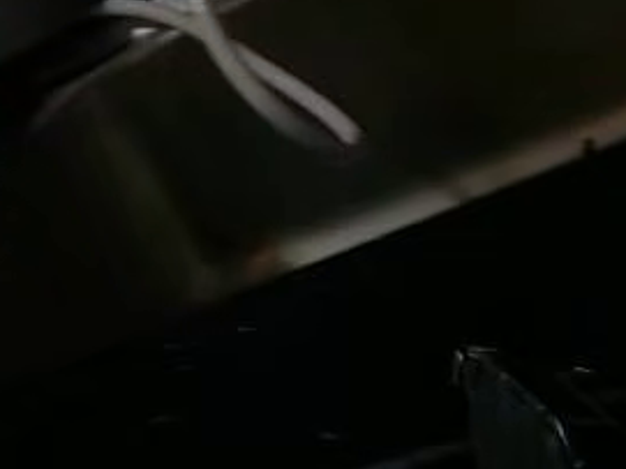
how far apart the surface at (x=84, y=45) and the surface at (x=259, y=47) About 11.0 centimeters.
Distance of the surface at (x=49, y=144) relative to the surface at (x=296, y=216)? About 15.9 centimeters.
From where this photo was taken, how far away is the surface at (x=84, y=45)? About 56.9 centimeters.
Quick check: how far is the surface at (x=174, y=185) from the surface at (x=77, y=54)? About 10.1 centimeters.
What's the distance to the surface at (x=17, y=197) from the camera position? About 49.0 centimeters.
